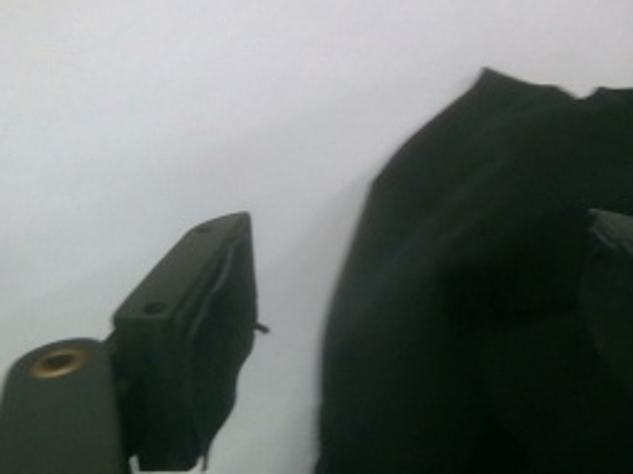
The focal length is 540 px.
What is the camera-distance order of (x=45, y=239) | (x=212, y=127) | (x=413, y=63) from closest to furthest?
(x=45, y=239), (x=212, y=127), (x=413, y=63)

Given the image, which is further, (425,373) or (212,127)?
(212,127)

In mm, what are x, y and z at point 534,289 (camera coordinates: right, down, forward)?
(59, 14, 140)

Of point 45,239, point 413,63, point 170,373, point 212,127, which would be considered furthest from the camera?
point 413,63

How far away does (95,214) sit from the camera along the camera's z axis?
197mm

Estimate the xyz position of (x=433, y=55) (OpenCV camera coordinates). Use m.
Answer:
(0.056, -0.086, 0.248)

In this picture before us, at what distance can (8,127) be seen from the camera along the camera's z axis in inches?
8.53

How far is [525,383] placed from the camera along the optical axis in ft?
0.383

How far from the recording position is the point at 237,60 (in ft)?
0.793

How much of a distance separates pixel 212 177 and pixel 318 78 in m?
0.070

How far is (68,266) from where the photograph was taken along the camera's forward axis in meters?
0.185

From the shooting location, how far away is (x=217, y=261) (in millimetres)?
84

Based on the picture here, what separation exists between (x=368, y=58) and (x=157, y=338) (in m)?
0.206

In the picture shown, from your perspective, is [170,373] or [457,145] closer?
[170,373]

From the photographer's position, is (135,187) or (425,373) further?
(135,187)

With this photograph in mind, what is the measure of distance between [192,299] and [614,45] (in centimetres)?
27.2

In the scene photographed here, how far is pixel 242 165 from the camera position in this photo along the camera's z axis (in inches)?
8.28

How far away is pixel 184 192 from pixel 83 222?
0.117 ft

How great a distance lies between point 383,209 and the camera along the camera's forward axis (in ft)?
0.636

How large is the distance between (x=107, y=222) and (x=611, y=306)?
164 millimetres

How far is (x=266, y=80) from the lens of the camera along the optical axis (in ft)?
0.771

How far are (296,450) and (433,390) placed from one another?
46 mm

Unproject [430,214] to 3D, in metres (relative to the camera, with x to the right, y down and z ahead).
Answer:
(0.040, -0.008, 0.185)
